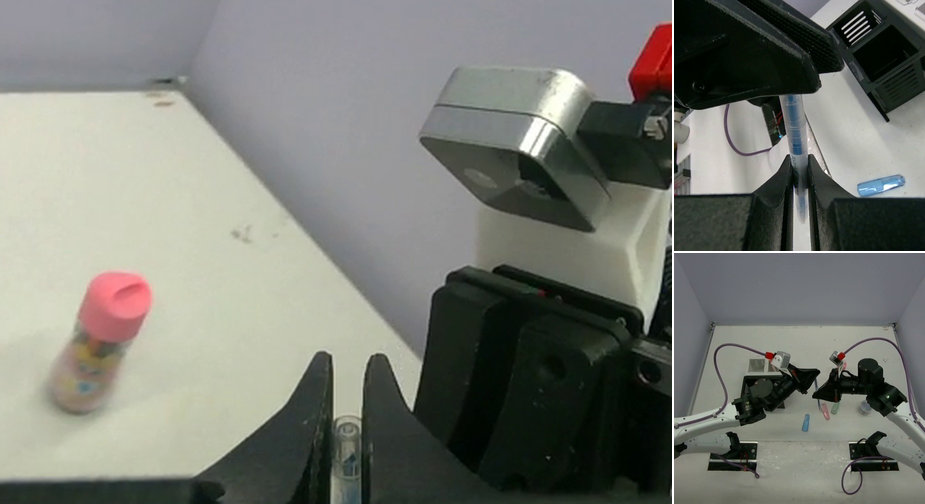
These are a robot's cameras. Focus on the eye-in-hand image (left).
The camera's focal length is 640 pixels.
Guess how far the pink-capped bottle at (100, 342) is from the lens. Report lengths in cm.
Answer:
About 44.6 centimeters.
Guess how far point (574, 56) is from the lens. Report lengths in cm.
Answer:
About 62.7 centimeters.
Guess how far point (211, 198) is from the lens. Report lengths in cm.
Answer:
About 77.6 centimeters.
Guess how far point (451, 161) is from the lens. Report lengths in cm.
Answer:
About 17.3 centimeters.
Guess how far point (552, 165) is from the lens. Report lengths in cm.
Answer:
About 14.5 centimeters.
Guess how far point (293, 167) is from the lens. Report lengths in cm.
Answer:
About 87.3 centimeters.
